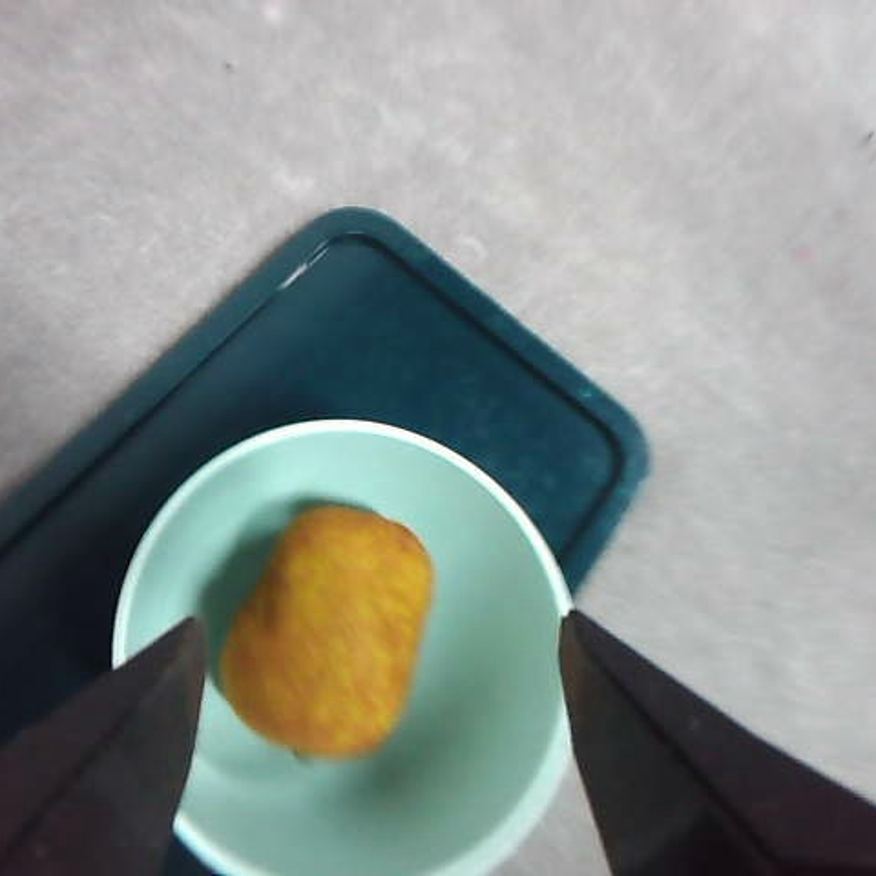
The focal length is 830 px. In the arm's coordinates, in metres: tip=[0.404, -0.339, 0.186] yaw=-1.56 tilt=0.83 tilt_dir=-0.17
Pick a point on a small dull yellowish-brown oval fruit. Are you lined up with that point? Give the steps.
Small dull yellowish-brown oval fruit: pixel (331, 630)
Spot straight below the gripper: (314, 729)
Error right in the picture ≈ 0.003 m
Error up in the picture ≈ 0.025 m
Picture right, in the arm's axes = (cos(yaw), sin(yaw)) = (cos(-1.56), sin(-1.56)) = (0.011, -1.000)
Picture up, in the arm's axes = (-sin(yaw), cos(yaw)) = (1.000, 0.011)
Move = error right × picture right + error up × picture up = 0.003 × (0.011, -1.000) + 0.025 × (1.000, 0.011) = (0.025, -0.003) m
Goal = tip + move = (0.404, -0.339) + (0.025, -0.003) = (0.429, -0.342) m
Distance to move = √(0.025² + (-0.003)²) = 0.025 m
Lined up (within 0.02 m)? 0.025 ≥ 0.02, so no
